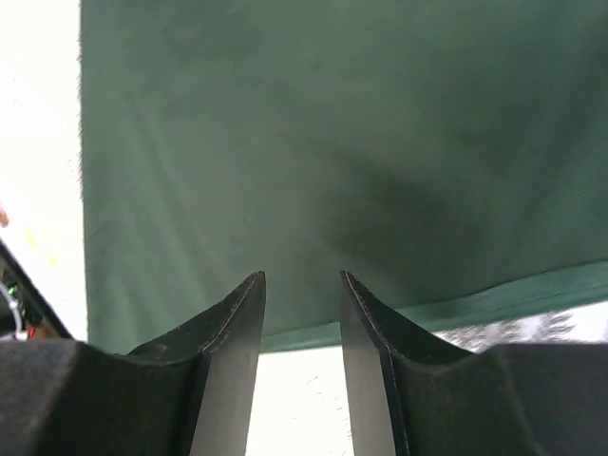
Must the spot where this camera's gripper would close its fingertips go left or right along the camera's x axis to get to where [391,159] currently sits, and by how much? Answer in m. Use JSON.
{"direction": "right", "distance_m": 0.038}

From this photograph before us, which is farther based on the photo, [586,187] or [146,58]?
[146,58]

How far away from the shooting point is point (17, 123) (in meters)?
0.327

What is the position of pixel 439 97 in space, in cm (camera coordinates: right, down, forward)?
(5.0, -5.0, 13.9)

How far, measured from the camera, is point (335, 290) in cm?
18.7

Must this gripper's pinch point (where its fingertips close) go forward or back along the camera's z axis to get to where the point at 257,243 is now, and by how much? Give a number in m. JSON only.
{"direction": "forward", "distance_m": 0.058}

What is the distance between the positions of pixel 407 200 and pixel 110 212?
22.5 centimetres

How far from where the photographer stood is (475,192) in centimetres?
14.0

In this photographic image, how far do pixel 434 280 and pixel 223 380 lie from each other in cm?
10.9

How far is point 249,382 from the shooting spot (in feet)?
0.362

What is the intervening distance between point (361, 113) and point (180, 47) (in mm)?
114

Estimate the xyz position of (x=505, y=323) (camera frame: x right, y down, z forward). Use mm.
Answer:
(80, 36, 147)

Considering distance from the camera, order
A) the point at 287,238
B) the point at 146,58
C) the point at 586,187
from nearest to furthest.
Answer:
the point at 586,187 < the point at 287,238 < the point at 146,58

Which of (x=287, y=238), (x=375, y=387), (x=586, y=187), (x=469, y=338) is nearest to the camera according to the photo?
(x=375, y=387)

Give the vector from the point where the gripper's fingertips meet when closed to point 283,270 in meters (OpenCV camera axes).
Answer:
(-0.010, 0.001, 0.053)

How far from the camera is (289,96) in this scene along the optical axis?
17.3cm

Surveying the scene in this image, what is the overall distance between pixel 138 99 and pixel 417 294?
0.200 meters

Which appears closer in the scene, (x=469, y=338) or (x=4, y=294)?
(x=469, y=338)

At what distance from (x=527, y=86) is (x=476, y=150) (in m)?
0.025

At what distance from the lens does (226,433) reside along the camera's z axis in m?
0.080

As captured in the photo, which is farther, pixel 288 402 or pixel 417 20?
pixel 288 402

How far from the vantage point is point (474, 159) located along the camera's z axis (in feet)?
0.451

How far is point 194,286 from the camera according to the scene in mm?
247

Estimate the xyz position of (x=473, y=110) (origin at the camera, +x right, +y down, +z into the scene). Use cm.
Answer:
(6.1, -4.4, 13.3)

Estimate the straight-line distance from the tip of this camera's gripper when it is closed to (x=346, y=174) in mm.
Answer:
53

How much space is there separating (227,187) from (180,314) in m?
0.110

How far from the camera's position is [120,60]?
23.0 cm
